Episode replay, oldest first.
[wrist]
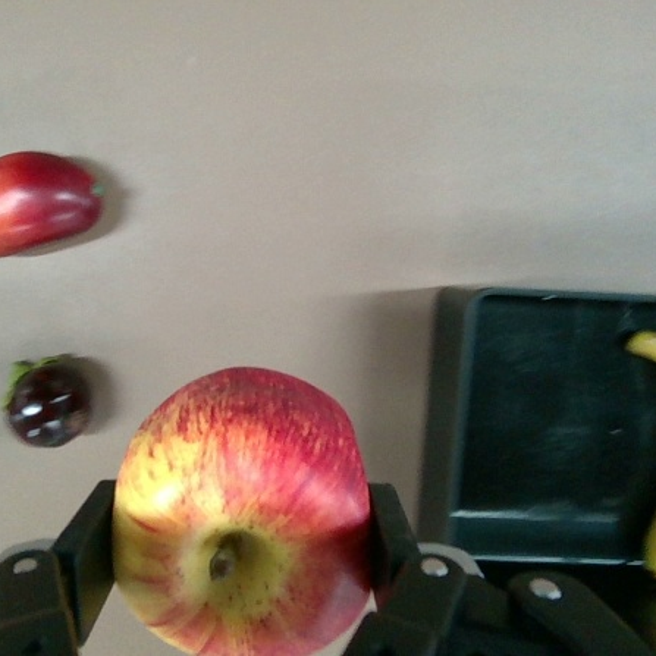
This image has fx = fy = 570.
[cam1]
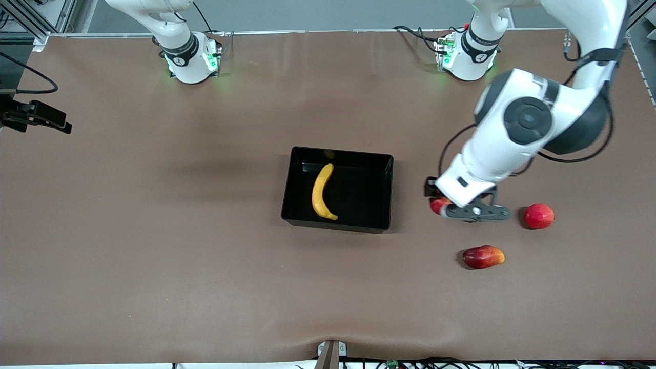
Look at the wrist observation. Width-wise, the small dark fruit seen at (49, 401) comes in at 5.7 cm.
